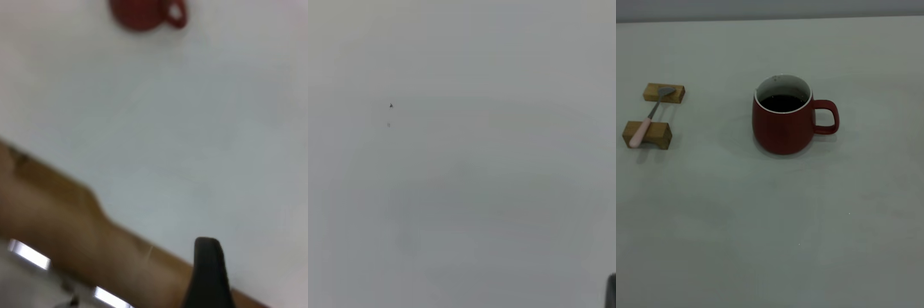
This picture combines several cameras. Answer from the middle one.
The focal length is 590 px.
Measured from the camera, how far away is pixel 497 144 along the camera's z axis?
53.3 centimetres

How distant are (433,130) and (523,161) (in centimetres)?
8.7

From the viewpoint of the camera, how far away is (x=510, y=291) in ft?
1.535

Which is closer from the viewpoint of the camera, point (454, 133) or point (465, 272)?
point (465, 272)

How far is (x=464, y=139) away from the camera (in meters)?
0.536

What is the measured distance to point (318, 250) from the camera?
49.3 cm

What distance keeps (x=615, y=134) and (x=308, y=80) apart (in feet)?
0.956

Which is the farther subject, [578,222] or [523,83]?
[523,83]

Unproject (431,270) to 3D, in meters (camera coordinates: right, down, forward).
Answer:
(-0.024, 0.095, 0.480)

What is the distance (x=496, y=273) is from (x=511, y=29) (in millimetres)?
252

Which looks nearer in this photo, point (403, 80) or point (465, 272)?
point (465, 272)

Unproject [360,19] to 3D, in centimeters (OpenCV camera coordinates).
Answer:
(-10.1, -13.4, 60.7)

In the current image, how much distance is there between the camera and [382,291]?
1.556 ft

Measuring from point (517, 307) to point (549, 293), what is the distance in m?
0.029

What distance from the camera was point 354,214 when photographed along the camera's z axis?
0.507 m

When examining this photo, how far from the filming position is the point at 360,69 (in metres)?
0.578

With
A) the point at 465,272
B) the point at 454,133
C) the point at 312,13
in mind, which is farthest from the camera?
the point at 312,13

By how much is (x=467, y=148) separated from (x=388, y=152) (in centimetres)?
7.0

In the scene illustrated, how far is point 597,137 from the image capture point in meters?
0.531

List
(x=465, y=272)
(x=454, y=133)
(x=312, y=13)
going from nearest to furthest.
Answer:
(x=465, y=272), (x=454, y=133), (x=312, y=13)

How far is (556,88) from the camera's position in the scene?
1.830ft

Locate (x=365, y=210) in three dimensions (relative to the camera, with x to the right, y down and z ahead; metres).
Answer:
(-0.082, 0.049, 0.508)

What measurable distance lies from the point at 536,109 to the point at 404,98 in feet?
0.407
